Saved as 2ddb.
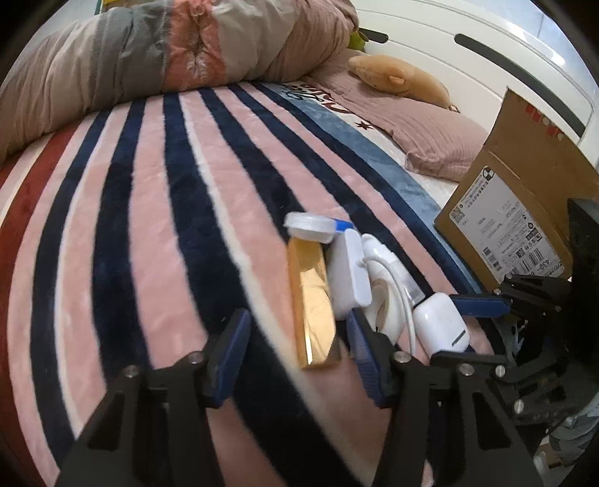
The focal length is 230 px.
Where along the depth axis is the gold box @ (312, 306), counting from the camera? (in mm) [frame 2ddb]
~122 mm
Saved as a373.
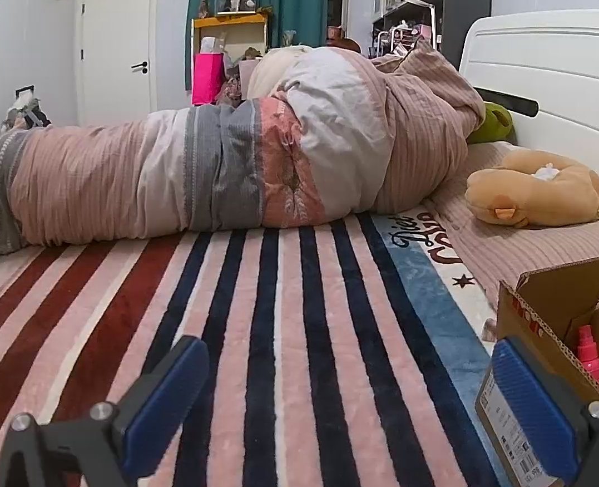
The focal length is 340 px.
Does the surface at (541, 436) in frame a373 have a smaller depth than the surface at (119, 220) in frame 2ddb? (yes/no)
Yes
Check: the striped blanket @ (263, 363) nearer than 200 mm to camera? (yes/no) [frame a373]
No
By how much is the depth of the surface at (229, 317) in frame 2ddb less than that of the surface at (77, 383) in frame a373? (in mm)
218 mm
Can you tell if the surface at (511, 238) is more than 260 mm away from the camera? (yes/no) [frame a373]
Yes
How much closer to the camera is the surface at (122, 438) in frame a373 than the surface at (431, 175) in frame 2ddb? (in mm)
237 mm
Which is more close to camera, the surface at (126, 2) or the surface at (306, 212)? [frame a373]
The surface at (306, 212)
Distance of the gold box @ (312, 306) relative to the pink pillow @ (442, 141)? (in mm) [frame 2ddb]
~342 mm
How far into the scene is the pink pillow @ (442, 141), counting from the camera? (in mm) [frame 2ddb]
~282 mm
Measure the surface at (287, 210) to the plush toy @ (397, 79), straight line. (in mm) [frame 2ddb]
~396 mm
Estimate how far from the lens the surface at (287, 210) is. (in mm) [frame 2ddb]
~182 mm
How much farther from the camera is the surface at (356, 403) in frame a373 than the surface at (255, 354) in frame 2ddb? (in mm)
222 mm
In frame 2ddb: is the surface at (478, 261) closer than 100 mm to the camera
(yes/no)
No
